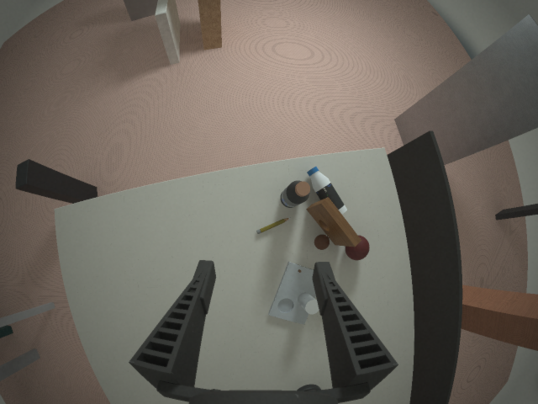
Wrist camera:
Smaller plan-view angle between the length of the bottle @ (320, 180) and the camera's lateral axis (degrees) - 57 deg
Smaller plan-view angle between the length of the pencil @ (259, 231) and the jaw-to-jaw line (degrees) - 25 deg
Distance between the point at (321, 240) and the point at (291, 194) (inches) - 6 inches
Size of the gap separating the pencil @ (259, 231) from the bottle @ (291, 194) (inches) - 1 inch
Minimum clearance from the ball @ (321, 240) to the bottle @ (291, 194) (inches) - 4 inches
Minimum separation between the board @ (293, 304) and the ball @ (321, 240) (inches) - 2 inches
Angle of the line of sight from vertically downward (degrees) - 11 deg
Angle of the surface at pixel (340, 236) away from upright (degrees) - 0 deg
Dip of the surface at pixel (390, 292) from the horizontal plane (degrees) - 0 deg
